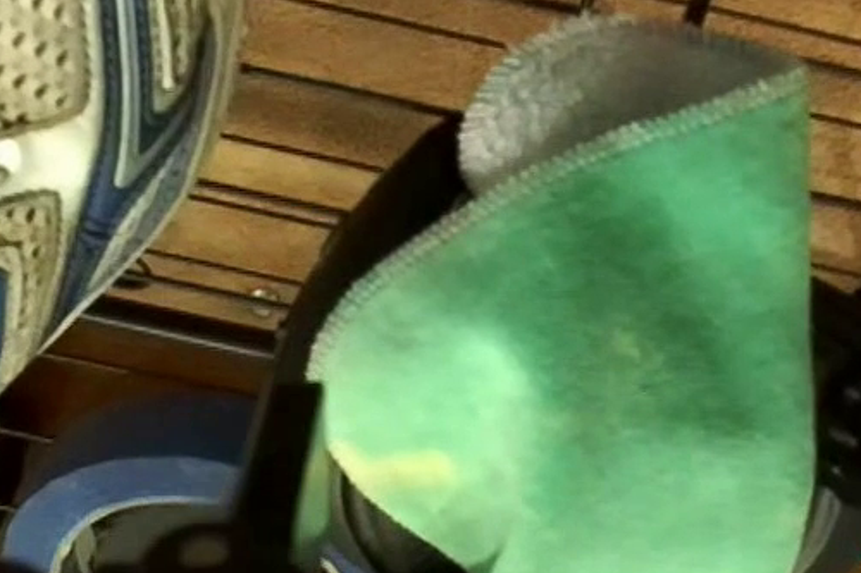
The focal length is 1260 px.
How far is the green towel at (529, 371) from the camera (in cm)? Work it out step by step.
True size ≈ 9.4 cm
Endpoints: (316, 376), (810, 366)
Size in pixels = √((810 - 316)² + (376 - 366)²) = 494 px
Distance = focal length × true size / size in pixels = 1260 × 9.4 / 494 = 24.0 cm
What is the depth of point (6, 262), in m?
0.239
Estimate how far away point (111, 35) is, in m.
0.215
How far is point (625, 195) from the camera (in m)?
0.226
